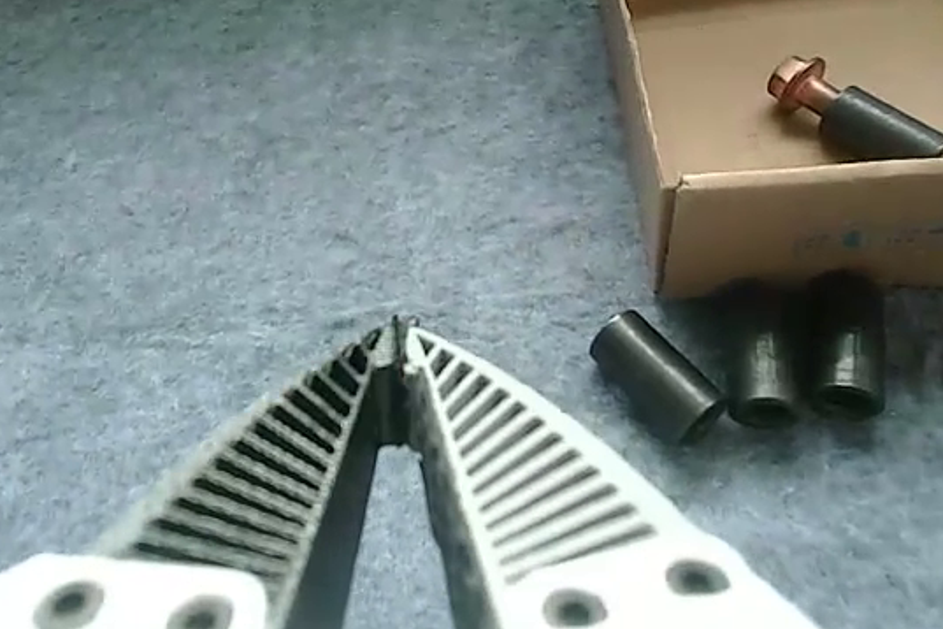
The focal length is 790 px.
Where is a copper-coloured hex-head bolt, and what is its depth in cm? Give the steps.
Location: (796, 85)
Opposite edges: (802, 105), (805, 58)
Size in pixels = sqrt((805 - 802)**2 + (105 - 58)**2) = 47 px
True size ~ 1.5 cm
Distance from the camera = focal length * true size / size in pixels = 790 * 1.5 / 47 = 25.2 cm
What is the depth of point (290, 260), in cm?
26.4
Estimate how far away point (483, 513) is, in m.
0.090
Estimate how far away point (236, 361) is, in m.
0.243
